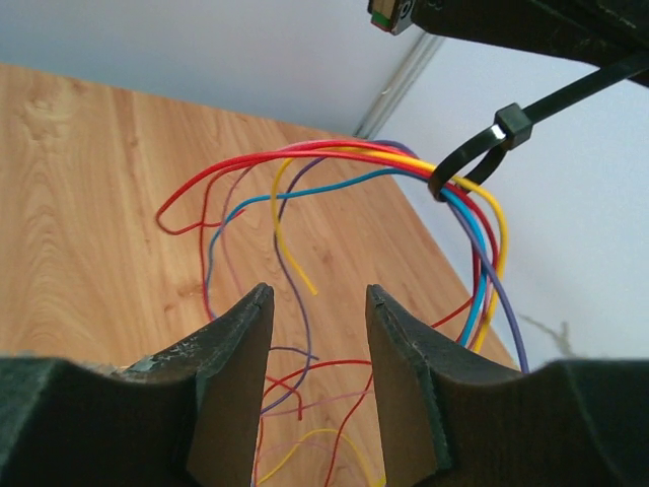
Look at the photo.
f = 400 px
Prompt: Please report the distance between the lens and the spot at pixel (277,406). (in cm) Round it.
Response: 34 cm

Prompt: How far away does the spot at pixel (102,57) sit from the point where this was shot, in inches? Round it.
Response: 20 in

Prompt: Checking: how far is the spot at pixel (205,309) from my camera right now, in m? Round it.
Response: 0.37 m

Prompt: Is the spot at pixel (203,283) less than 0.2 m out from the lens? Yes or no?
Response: No

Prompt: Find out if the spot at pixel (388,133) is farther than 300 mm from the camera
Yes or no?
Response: Yes

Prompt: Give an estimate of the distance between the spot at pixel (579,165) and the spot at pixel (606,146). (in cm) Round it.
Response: 4 cm

